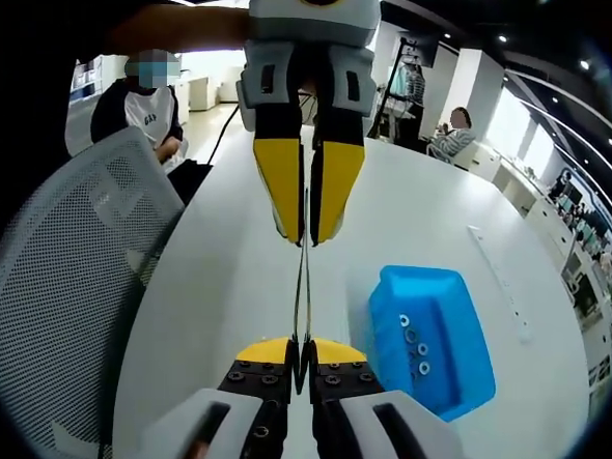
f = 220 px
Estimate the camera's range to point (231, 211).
31.7 centimetres
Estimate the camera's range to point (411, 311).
23.4 centimetres
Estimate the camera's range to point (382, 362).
17.5 centimetres
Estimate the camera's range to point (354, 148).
9.6 centimetres
